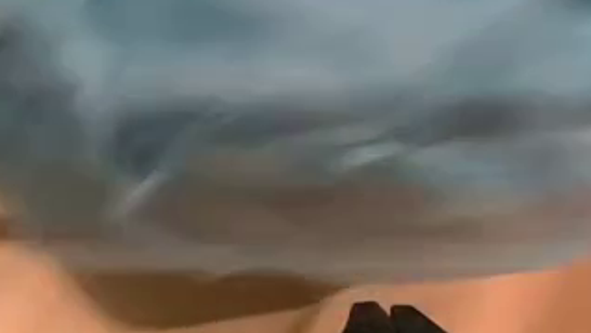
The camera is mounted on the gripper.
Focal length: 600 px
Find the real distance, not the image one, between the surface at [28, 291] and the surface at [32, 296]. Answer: As the crow flies, the surface at [28, 291] to the surface at [32, 296] is 3 millimeters.
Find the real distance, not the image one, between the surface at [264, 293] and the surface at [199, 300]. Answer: As the crow flies, the surface at [264, 293] to the surface at [199, 300] is 34 millimeters.
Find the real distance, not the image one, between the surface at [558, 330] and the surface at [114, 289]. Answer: As the crow flies, the surface at [558, 330] to the surface at [114, 289] is 265 millimeters.
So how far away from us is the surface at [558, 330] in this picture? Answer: Seen from the camera, the surface at [558, 330] lies at a depth of 359 millimeters.
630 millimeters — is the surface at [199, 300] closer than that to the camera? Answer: yes
